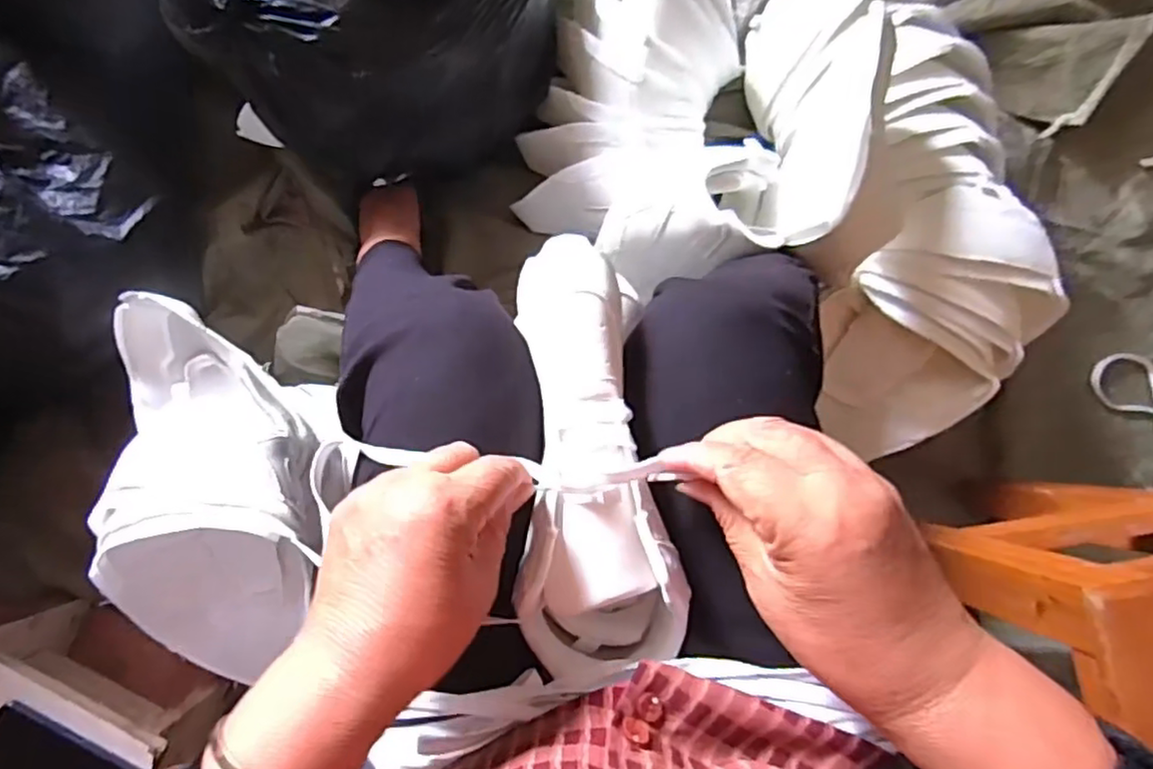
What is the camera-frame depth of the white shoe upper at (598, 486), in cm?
36.5
